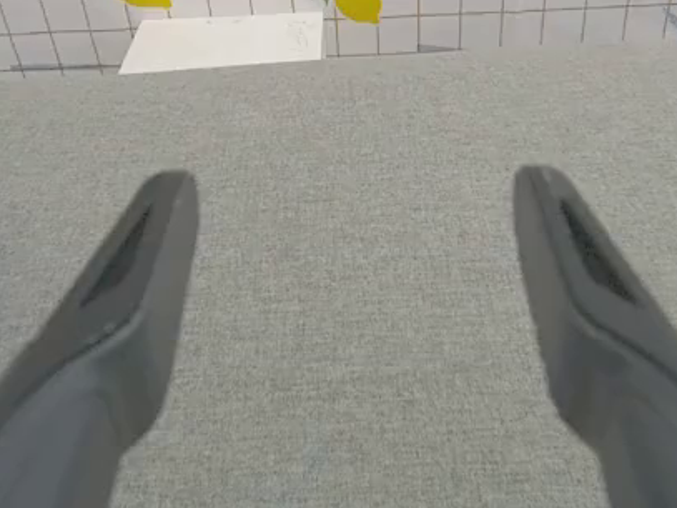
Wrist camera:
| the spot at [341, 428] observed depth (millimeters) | 261 |
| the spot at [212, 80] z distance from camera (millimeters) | 427 |
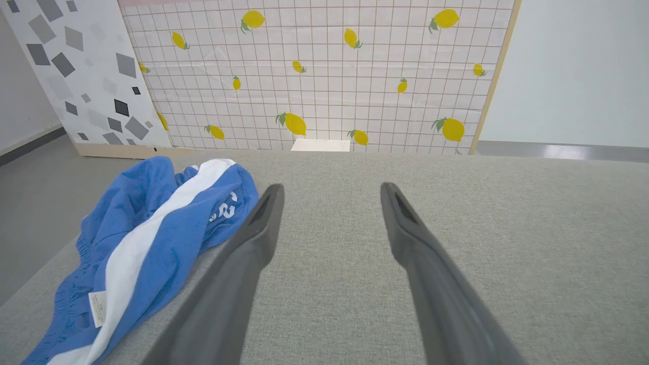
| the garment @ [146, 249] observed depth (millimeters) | 216 |
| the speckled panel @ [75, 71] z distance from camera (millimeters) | 942 |
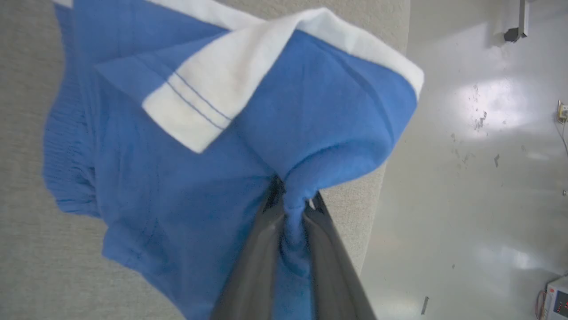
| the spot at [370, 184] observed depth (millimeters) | 242 |
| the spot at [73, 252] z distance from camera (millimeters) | 132 |
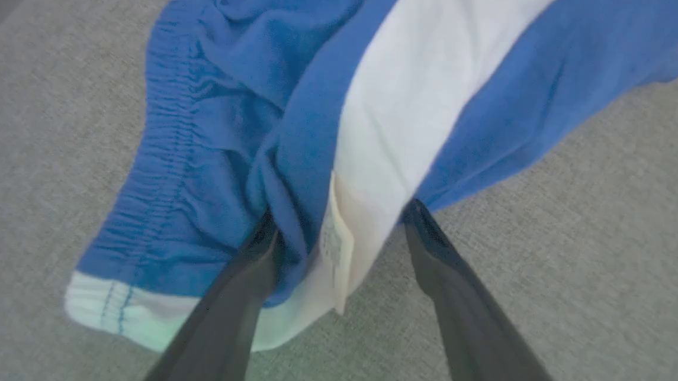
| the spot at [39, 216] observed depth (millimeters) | 123 |
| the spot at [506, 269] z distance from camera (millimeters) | 115 |
